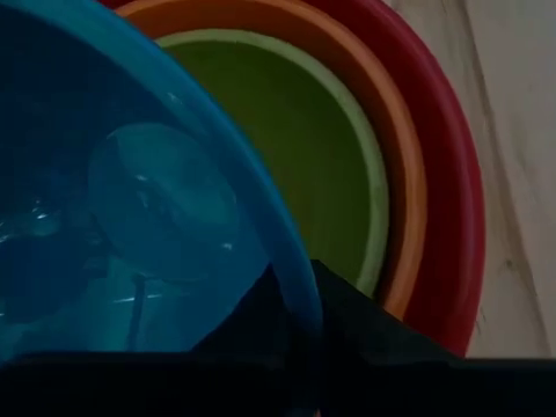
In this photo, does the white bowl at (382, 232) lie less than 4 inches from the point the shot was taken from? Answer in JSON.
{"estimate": null}
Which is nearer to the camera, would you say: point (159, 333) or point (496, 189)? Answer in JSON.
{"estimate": "point (159, 333)"}
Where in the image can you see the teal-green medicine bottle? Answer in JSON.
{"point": null}
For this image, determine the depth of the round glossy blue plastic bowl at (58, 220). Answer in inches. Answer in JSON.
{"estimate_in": 5.9}
